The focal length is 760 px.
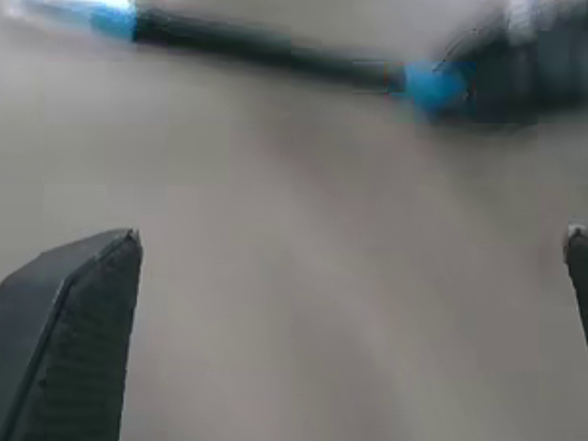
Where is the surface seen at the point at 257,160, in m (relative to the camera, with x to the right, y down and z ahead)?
(-0.010, -0.017, 0.209)

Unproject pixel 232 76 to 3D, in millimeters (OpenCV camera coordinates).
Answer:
(-19, -43, 228)

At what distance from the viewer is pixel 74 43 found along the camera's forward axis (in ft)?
0.708

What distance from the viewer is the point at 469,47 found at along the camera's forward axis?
0.248 metres

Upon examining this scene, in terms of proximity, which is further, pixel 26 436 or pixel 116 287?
pixel 116 287

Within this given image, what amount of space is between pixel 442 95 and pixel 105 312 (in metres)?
0.183

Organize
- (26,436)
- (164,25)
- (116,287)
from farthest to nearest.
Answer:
(164,25) → (116,287) → (26,436)

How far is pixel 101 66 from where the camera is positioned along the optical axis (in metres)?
0.214

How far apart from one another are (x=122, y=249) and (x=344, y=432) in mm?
85

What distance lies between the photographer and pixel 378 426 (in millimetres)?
167

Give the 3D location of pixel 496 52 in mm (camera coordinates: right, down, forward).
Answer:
(64, -53, 241)

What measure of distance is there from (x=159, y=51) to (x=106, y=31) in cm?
1.6

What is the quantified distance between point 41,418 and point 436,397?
126 mm

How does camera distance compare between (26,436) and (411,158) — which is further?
(411,158)

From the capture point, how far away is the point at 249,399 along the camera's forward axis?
6.34 inches

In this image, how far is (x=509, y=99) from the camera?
0.239m

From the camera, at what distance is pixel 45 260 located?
0.085 m

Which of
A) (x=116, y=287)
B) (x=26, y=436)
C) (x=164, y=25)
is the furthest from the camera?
(x=164, y=25)

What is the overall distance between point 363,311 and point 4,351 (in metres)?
0.128

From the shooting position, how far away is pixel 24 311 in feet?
0.237

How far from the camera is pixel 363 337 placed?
0.596 feet
